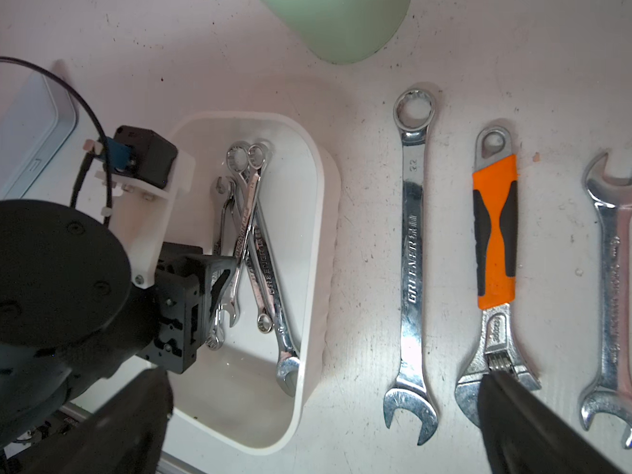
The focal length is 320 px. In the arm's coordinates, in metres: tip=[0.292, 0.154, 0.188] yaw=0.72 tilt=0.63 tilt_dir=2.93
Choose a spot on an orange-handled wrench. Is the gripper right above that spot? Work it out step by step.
Orange-handled wrench: at (497, 353)
Going straight down, the gripper lands at: (421, 283)
Offset right in the picture ≈ 0.053 m
Offset up in the picture ≈ -0.043 m
Picture right, in the arm's axes = (cos(yaw), sin(yaw)) = (cos(0.72), sin(0.72)) = (0.752, 0.659)
Picture up, in the arm's axes = (-sin(yaw), cos(yaw)) = (-0.659, 0.752)
Move = offset right × picture right + offset up × picture up = 0.053 × (0.752, 0.659) + (-0.043) × (-0.659, 0.752) = (0.068, 0.003) m
Target = tip + move = (0.292, 0.154) + (0.068, 0.003) = (0.360, 0.157) m
Length of the move = √(0.068² + 0.003²) = 0.068 m
Lined up (within 0.02 m)? 0.068 ≥ 0.02, so no
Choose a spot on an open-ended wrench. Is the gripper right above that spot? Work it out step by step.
Open-ended wrench: at (608, 396)
Going straight down, the gripper lands at: (421, 283)
Offset right in the picture ≈ 0.119 m
Offset up in the picture ≈ -0.060 m
Picture right, in the arm's axes = (cos(yaw), sin(yaw)) = (cos(0.72), sin(0.72)) = (0.752, 0.659)
Picture up, in the arm's axes = (-sin(yaw), cos(yaw)) = (-0.659, 0.752)
Move = offset right × picture right + offset up × picture up = 0.119 × (0.752, 0.659) + (-0.060) × (-0.659, 0.752) = (0.129, 0.033) m
Target = tip + move = (0.292, 0.154) + (0.129, 0.033) = (0.421, 0.187) m
Length of the move = √(0.129² + 0.033²) = 0.133 m
Lined up (within 0.02 m)? 0.133 ≥ 0.02, so no
